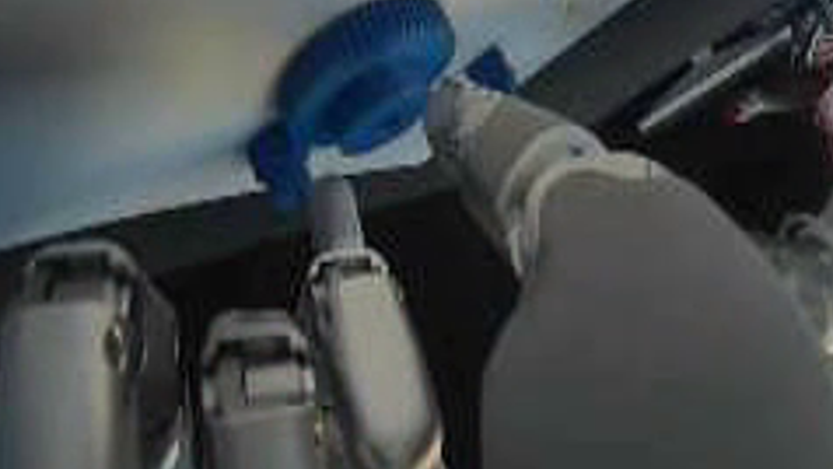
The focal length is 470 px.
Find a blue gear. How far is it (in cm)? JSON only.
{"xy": [369, 71], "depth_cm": 13.5}
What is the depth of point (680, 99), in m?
1.46
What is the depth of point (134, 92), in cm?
9.4
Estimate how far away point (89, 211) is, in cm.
12.2
